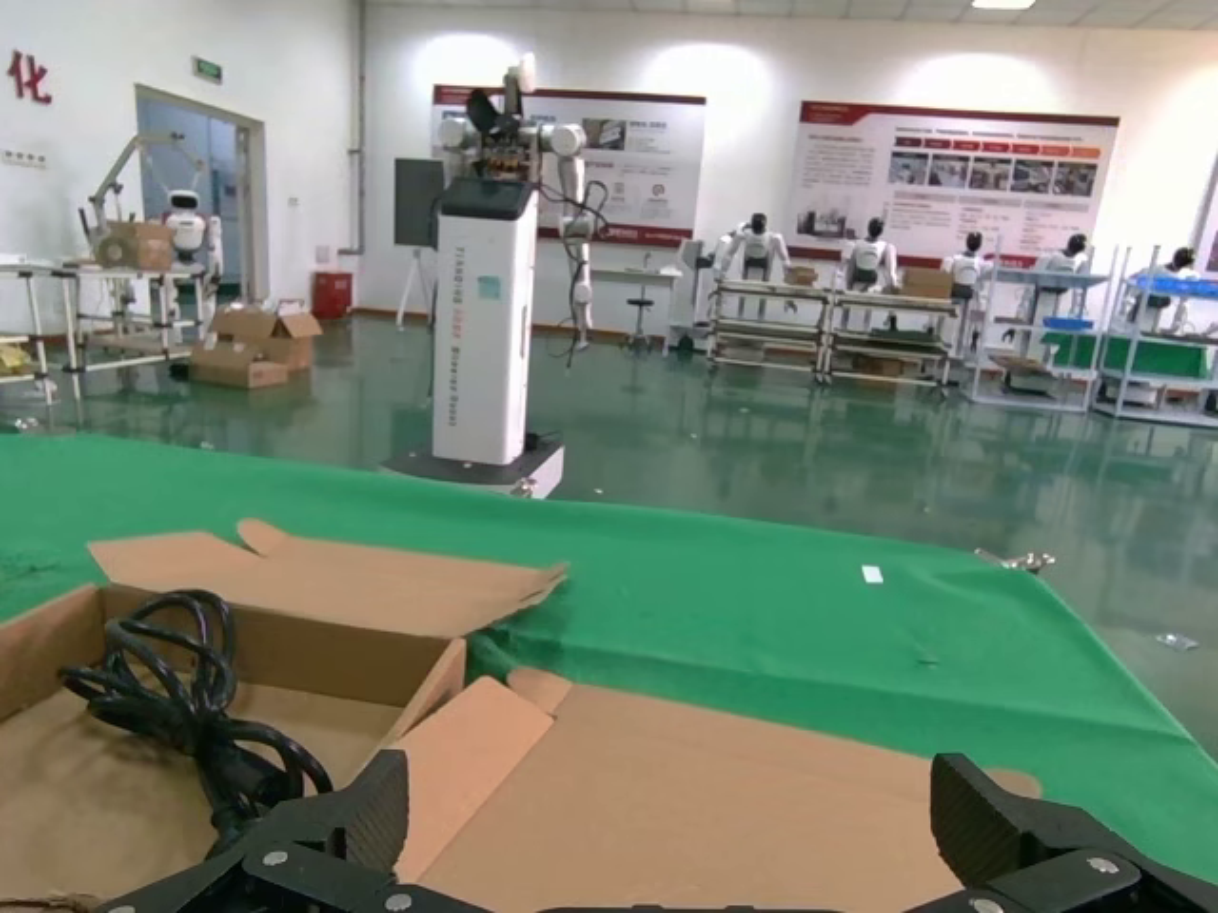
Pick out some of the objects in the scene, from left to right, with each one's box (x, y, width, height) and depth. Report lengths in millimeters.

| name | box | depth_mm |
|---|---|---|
| brown cardboard box | [0, 521, 561, 377] | 452 |
| black power cable | [59, 590, 274, 266] | 337 |
| brown cardboard box | [95, 223, 78, 49] | 4238 |
| brown cardboard box | [190, 333, 99, 57] | 4646 |
| brown cardboard box | [211, 308, 111, 63] | 4934 |
| white wheeled robot | [384, 55, 215, 443] | 2543 |
| brown cardboard box | [398, 670, 561, 243] | 369 |
| wall poster | [432, 86, 274, 161] | 6611 |
| metal workbench | [708, 280, 124, 100] | 6418 |
| humanoid robot | [716, 213, 76, 105] | 6414 |
| wall poster | [784, 101, 335, 163] | 6320 |
| brown cardboard box | [784, 266, 34, 21] | 6439 |
| humanoid robot | [841, 217, 59, 112] | 6295 |
| brown cardboard box | [902, 266, 50, 35] | 6222 |
| humanoid robot | [942, 232, 48, 120] | 6106 |
| humanoid robot | [1016, 234, 74, 87] | 6183 |
| humanoid robot | [1127, 247, 74, 88] | 5813 |

